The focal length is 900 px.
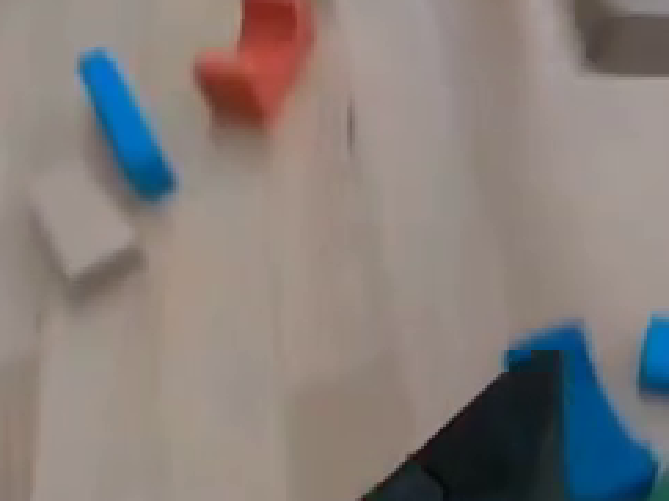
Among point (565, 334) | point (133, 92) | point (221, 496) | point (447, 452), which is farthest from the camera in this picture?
point (133, 92)

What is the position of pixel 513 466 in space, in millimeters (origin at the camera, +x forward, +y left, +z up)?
(73, -15, -18)

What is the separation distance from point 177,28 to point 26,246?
0.444 feet

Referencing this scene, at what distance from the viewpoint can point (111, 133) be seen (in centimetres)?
41.8

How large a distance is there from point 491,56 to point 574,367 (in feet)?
0.59

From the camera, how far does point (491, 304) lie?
0.35 meters

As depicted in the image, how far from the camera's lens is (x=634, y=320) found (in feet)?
1.09

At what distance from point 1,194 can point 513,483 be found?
415 mm

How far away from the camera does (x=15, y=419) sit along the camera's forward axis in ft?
1.25

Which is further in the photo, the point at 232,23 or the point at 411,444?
the point at 232,23

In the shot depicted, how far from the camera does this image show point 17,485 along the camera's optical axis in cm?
36.6

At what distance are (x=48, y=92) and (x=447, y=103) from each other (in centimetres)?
20.0

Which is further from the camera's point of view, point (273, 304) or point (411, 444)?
point (273, 304)

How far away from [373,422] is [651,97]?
191mm

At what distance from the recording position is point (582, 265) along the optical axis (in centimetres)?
35.3

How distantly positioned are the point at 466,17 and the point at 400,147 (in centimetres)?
8.6

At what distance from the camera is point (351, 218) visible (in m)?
0.40

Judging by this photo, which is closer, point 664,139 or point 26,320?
point 664,139

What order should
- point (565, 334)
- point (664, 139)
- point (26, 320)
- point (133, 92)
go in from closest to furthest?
point (565, 334) < point (664, 139) < point (26, 320) < point (133, 92)

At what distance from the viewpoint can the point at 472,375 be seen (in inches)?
13.36

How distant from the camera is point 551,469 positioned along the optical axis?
8.5 cm

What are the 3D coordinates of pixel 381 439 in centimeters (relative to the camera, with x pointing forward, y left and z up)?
(33.6, -1.9, -6.9)

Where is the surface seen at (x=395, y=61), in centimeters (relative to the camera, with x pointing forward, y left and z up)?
(43.9, -3.1, 9.2)
